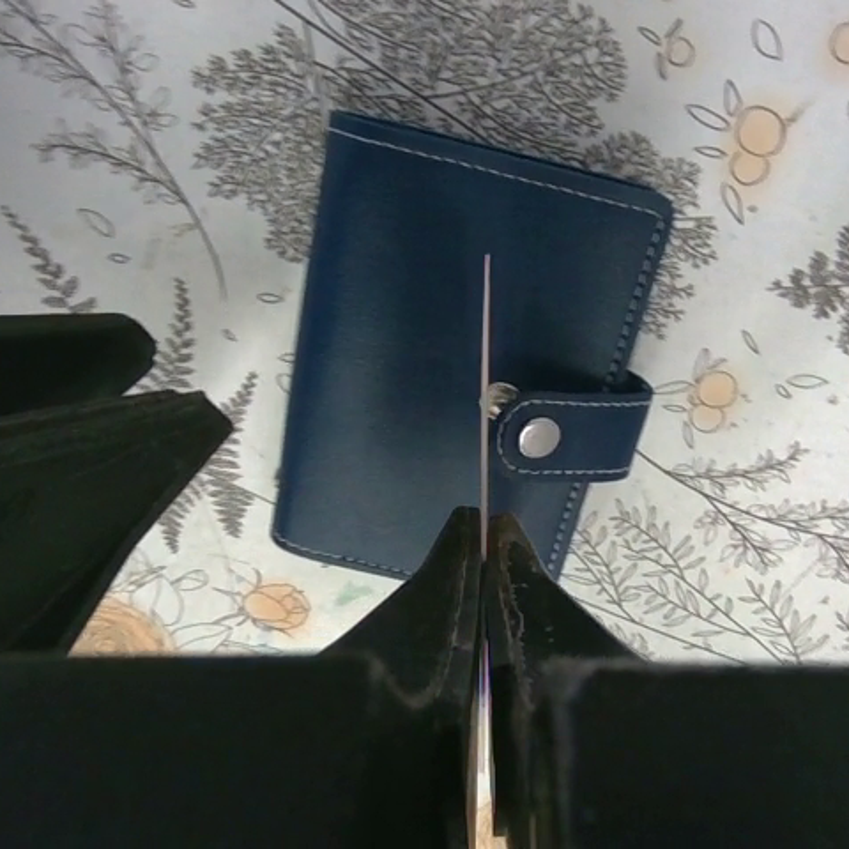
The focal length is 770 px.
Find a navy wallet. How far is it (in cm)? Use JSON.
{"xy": [434, 198], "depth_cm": 15.8}
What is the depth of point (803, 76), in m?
0.161
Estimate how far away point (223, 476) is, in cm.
20.5
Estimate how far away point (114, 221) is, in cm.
18.0
